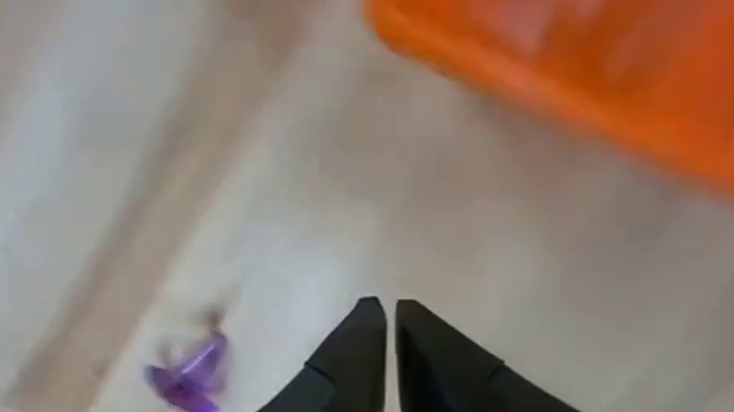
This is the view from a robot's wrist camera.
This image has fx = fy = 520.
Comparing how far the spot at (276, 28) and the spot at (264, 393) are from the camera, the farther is the spot at (264, 393).
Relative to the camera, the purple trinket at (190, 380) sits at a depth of 15.0 cm.
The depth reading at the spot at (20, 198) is 13.5 cm.
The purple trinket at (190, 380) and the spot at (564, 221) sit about 11.6 cm from each other.
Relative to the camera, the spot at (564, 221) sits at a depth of 14.0 cm.
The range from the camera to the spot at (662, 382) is 15.4 cm.
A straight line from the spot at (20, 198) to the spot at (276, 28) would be 8.2 cm long.
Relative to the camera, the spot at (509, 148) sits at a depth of 13.5 cm.
